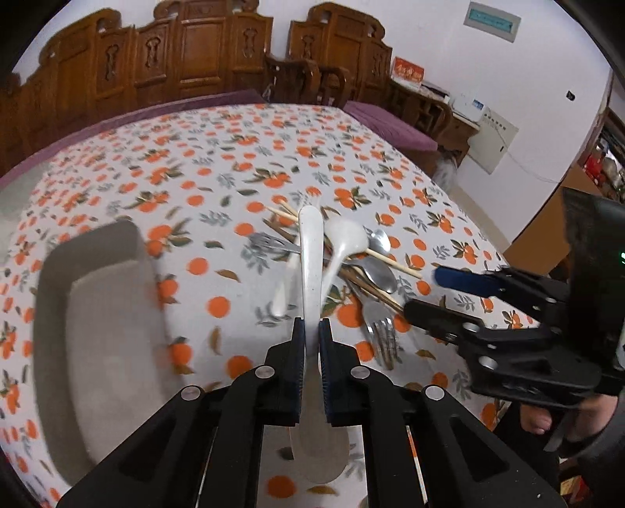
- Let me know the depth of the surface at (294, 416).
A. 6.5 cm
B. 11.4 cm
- A
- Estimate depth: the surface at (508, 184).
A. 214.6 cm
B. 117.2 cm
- B
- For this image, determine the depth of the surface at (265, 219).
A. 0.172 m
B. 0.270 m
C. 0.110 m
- B
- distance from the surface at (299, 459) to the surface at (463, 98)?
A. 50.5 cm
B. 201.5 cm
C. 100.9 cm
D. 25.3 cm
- B
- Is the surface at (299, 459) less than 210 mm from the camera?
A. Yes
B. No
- A
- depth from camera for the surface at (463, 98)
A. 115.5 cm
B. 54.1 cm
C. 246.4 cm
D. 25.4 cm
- A
